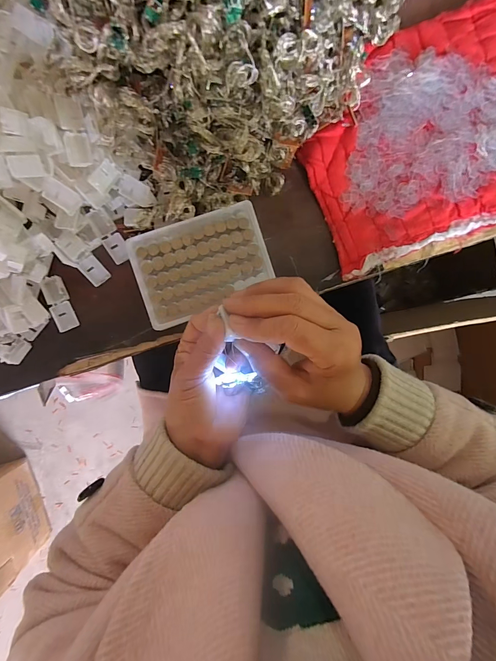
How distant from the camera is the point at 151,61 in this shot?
0.230 meters

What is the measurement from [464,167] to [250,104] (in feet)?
0.742

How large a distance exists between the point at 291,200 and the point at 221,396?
21.2 centimetres

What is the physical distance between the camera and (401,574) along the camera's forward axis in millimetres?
156

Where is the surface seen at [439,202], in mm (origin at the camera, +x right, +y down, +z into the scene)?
(196, -132, 331)

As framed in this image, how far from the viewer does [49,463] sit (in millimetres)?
1042

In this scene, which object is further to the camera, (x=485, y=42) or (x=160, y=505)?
(x=485, y=42)

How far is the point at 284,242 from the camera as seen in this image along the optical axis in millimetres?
335

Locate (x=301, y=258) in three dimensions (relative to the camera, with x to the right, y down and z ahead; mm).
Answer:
(55, -77, 335)

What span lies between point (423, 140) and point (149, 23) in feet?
0.888

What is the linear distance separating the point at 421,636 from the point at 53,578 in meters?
0.289

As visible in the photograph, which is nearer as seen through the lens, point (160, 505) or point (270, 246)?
point (160, 505)

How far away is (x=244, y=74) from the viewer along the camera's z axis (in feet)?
0.796

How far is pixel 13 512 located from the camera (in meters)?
0.909

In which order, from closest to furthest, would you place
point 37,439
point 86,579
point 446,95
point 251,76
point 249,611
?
point 249,611 → point 251,76 → point 86,579 → point 446,95 → point 37,439

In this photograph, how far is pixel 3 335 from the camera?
316mm

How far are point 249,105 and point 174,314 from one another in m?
0.197

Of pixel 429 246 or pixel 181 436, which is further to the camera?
pixel 429 246

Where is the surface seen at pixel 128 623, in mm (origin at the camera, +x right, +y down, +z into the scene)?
(-69, 169, 189)

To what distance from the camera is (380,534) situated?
0.569 ft

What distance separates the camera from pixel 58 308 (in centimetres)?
31.9

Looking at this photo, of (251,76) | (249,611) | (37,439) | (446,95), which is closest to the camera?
(249,611)

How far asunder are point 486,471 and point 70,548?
1.199ft
